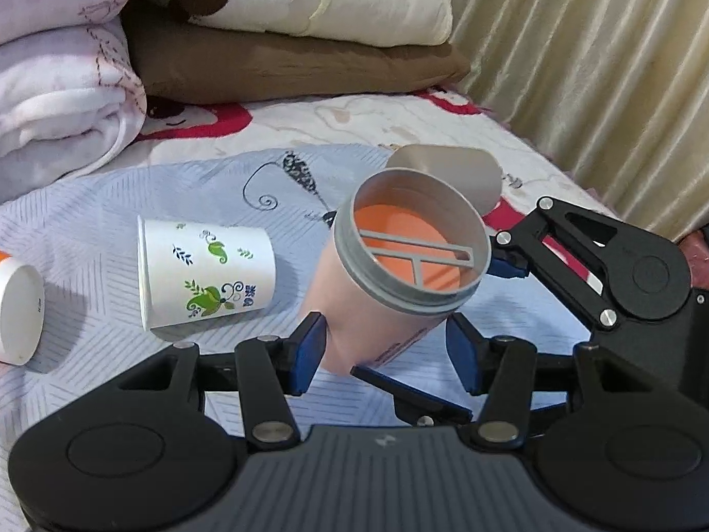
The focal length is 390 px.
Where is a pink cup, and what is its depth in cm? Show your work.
Position in the image: (405, 255)
Edge pixels: (335, 217), (434, 327)
Size in pixels = √((434 − 335)² + (327 − 217)²) = 148 px
Actual size ≈ 5.7 cm
Distance = focal length × actual size ÷ size in pixels = 390 × 5.7 ÷ 148 = 15.0 cm
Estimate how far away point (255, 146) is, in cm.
43.8
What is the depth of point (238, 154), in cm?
37.2
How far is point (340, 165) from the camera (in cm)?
42.1
